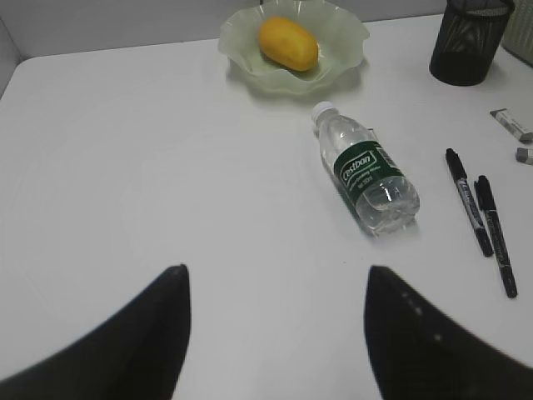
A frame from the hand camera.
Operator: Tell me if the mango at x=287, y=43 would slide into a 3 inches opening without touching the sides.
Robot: Yes
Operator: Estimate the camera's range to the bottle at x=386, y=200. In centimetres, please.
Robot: 38.7 centimetres
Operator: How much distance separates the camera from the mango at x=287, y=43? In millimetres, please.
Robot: 570 millimetres
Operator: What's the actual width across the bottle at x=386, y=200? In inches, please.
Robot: 2.1 inches
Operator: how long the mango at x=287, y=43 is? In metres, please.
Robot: 0.096 metres
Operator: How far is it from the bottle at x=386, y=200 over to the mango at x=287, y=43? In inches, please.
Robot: 11.5 inches
